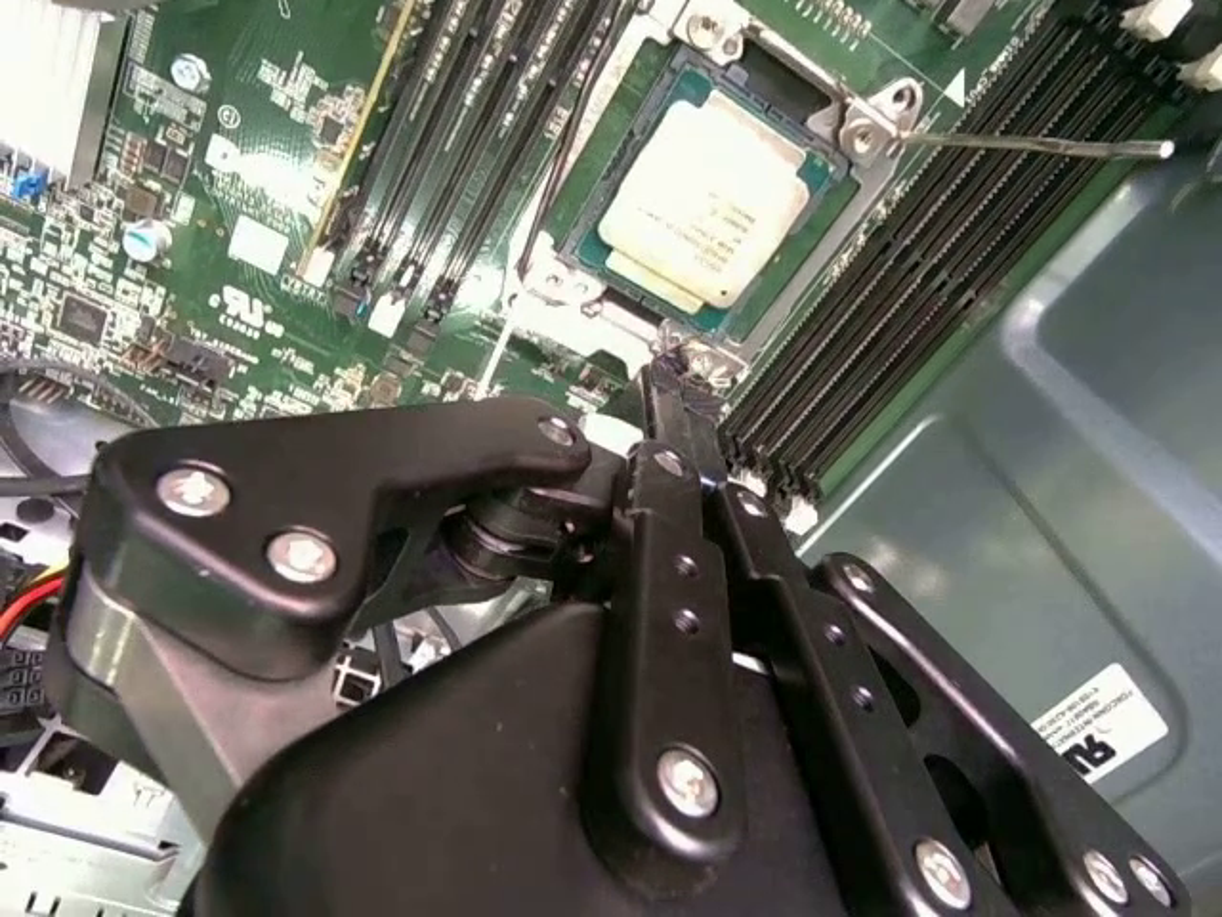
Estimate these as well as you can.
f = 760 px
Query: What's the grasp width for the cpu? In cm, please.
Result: 4.3 cm
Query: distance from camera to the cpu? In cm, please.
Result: 18.6 cm
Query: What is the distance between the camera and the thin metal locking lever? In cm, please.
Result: 14.4 cm
